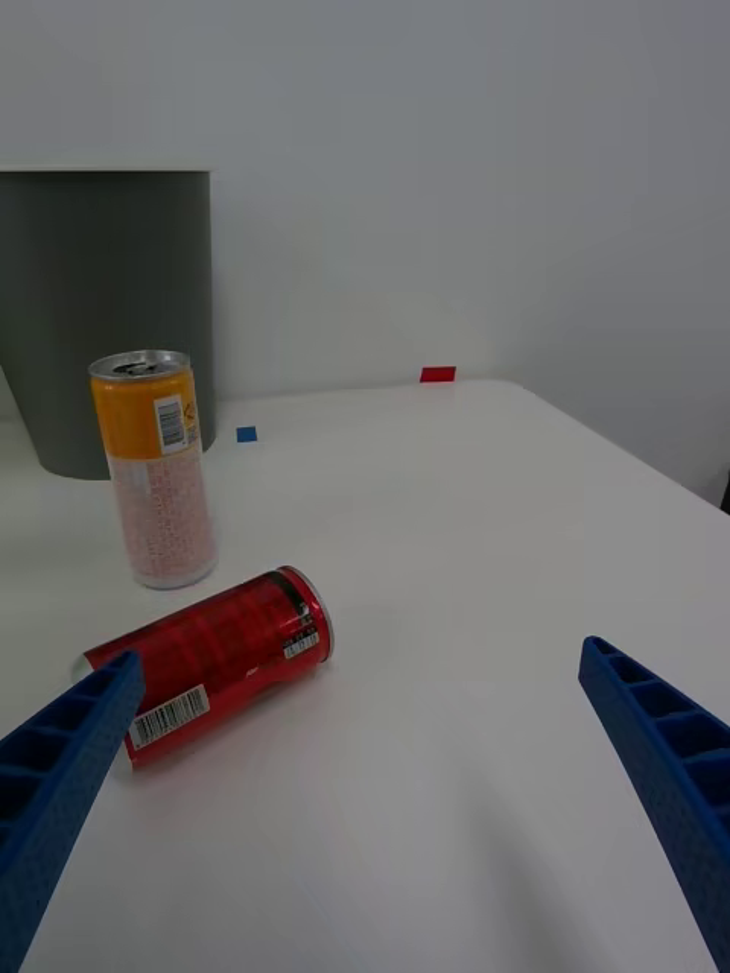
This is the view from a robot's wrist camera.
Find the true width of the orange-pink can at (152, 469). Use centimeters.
It's about 4.9 cm across.
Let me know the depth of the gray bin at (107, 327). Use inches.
Approximately 17.0 in.
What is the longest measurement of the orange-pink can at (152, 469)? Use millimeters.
Best guess, 139 mm.
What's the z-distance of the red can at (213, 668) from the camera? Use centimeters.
Somewhere near 24.6 cm.
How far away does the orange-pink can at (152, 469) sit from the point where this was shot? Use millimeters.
Maybe 320 mm.
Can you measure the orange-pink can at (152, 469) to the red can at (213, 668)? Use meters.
It comes to 0.124 m.
